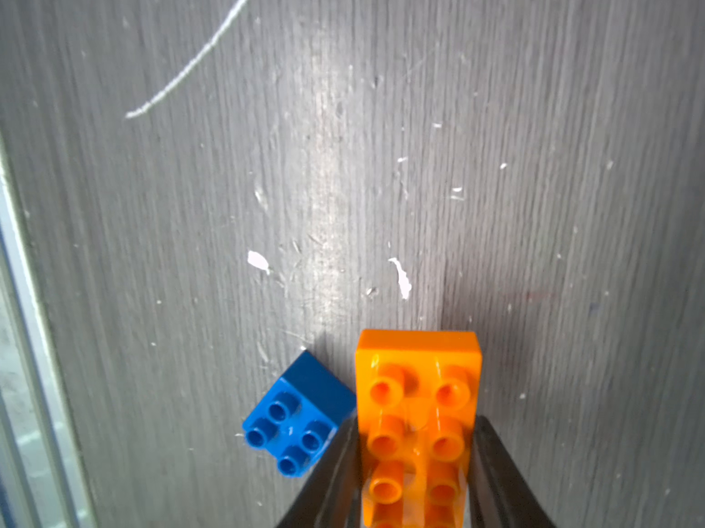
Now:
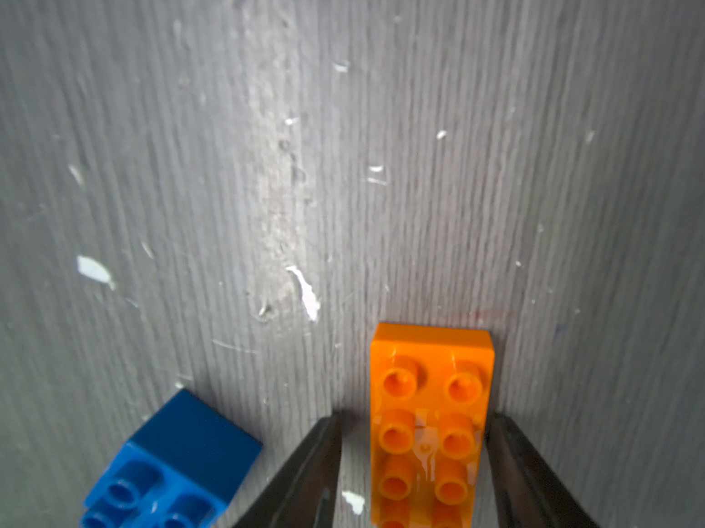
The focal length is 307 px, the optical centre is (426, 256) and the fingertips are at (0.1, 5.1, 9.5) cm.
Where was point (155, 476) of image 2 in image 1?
[296, 404]
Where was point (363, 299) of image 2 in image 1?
[443, 282]
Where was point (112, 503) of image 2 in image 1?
[269, 420]
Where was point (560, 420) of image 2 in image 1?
[596, 385]
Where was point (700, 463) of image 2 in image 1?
out of view
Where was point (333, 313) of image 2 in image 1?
[420, 293]
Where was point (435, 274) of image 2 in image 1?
[497, 263]
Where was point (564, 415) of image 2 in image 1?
[599, 380]
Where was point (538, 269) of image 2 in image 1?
[574, 260]
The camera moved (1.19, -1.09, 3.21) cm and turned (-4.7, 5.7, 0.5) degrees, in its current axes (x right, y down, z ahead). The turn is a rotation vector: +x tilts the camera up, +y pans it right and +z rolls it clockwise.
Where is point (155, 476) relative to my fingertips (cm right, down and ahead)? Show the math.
Match in image 1: (296, 404)
Lens distortion: small
With the camera's turn undone = (296, 404) rotated by (4.7, -5.7, -0.5) degrees = (265, 381)
Shift in x = 265 − 155 = 110 px
Pixels from centre = 265 − 426 = -161 px
Depth = (focal length × move right − pixels from centre × move ahead) / shift = (307 × 1.19 − (-161) × 3.21) / 110 = (365.33 − (-516.81)) / 110 = 882.14 / 110 = 8.0 cm
Right of the camera ≈ -7.1 cm
Down from the camera ≈ 5.4 cm
From the fingertips = (right, down, depth) − fingertips = (-7.1, 5.4, 8.0) − (0.1, 5.1, 9.5) = (-7.2, 0.3, -1.5) cm
Would closing now pinch that exact spot? no
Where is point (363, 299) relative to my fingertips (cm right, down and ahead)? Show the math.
Match in image 1: (443, 282)
Lens distortion: small
With the camera's turn undone = (443, 282) rotated by (4.7, -5.7, -0.5) degrees = (413, 257)
Shift in x = 413 − 363 = 50 px
Pixels from centre = 413 − 426 = -13 px
Depth = (focal length × move right − pixels from centre × move ahead) / shift = (307 × 1.19 − (-13) × 3.21) / 50 = (365.33 − (-41.73)) / 50 = 407.06 / 50 = 8.1 cm
Right of the camera = (x − centre x) × depth / focal length = (363 − 426) × 8.1 / 307 = -1.7 cm
Down from the camera = (y − centre y) × depth / focal length = (299 − 256) × 8.1 / 307 = 1.1 cm
From the fingertips = (right, down, depth) − fingertips = (-1.7, 1.1, 8.1) − (0.1, 5.1, 9.5) = (-1.8, -4.0, -1.4) cm
Would closing now pinch that exact spot? no
